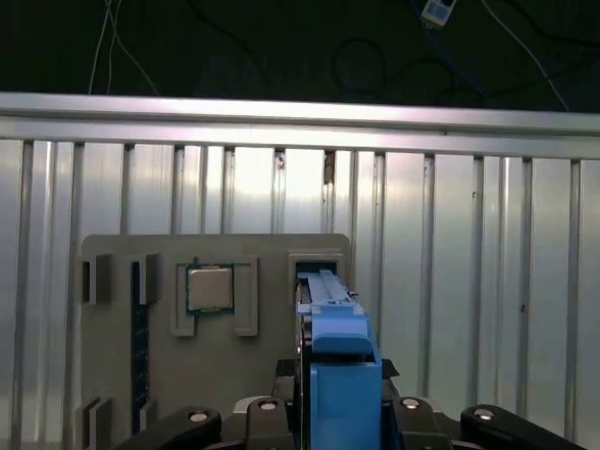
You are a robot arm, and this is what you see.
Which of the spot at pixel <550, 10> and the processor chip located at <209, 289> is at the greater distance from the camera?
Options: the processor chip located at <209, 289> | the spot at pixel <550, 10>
the spot at pixel <550, 10>
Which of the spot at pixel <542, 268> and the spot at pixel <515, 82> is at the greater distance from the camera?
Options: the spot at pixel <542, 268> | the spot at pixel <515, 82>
the spot at pixel <515, 82>
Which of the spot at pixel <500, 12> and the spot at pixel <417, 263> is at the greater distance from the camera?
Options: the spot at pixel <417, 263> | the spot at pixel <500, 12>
the spot at pixel <500, 12>
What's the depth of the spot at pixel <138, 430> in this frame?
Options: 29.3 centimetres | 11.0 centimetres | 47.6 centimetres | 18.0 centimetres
29.3 centimetres
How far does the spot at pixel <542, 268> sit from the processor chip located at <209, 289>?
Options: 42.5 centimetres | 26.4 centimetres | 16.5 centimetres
26.4 centimetres
